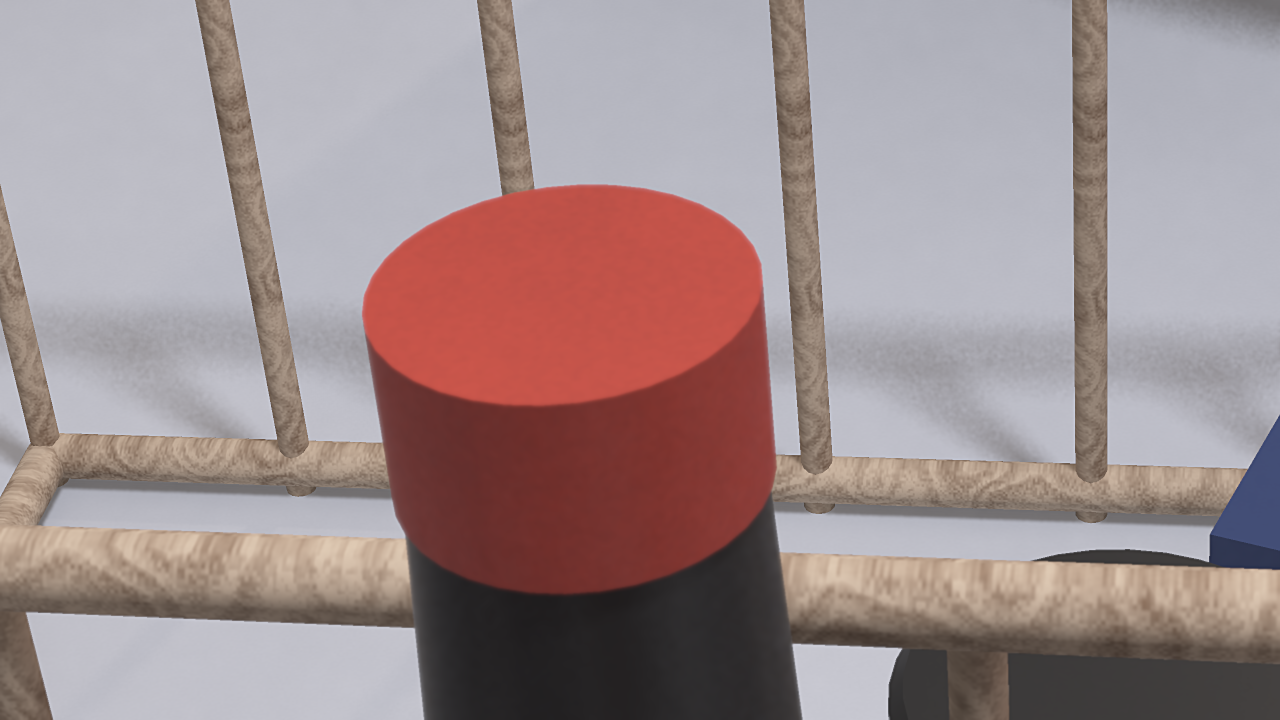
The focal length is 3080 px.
### Ranking the spot at column 1213, row 477 and the spot at column 335, row 613 by distance from the camera, which comes out farther?
The spot at column 1213, row 477.

### the depth at the spot at column 701, row 409?
22.2 centimeters.

### Relative to the camera, is the spot at column 67, row 340 farther off than the spot at column 587, row 678? Return a boolean.
True

